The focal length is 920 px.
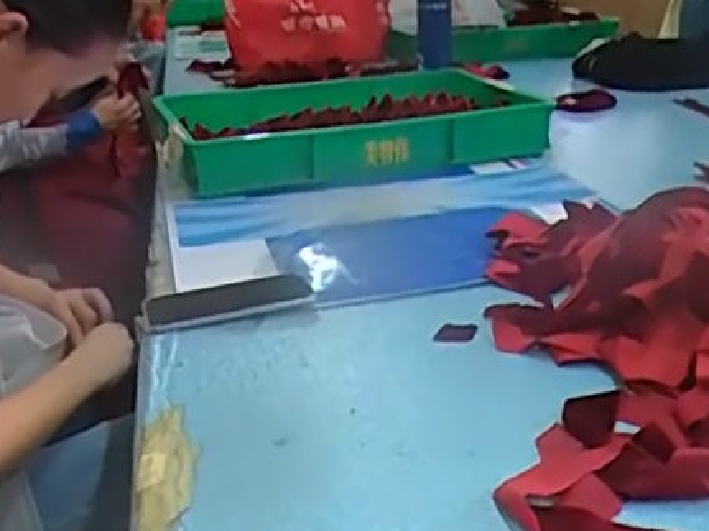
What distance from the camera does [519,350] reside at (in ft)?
2.532

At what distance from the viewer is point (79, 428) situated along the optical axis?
2.858 feet

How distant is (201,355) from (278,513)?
24.3 cm

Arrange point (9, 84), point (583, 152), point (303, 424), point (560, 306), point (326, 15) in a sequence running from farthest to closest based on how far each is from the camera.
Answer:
point (326, 15)
point (583, 152)
point (560, 306)
point (9, 84)
point (303, 424)

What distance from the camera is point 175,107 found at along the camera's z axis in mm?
1435

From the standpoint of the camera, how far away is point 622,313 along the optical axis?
753 millimetres

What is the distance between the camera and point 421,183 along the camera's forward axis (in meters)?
1.234

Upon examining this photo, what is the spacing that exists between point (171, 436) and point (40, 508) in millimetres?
224

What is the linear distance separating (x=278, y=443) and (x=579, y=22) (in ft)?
5.643

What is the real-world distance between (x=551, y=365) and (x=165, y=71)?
1.821 m

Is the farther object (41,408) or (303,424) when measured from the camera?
(41,408)

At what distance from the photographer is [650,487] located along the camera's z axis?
578mm

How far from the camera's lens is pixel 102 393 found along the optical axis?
0.877 meters

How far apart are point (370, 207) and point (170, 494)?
0.612 meters

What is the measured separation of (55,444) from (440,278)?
16.10 inches

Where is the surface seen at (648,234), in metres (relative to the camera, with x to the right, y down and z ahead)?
(0.264, -0.028, 0.816)

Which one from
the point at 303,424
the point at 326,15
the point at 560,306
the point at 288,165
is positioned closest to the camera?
the point at 303,424

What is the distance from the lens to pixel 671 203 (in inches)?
33.29

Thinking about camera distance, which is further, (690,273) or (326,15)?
(326,15)

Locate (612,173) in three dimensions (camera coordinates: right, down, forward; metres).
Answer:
(0.481, -0.172, 1.699)

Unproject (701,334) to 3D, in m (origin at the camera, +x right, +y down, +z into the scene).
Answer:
(0.257, 0.051, 0.673)

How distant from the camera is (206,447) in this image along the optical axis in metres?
0.675

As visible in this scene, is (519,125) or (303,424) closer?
(303,424)
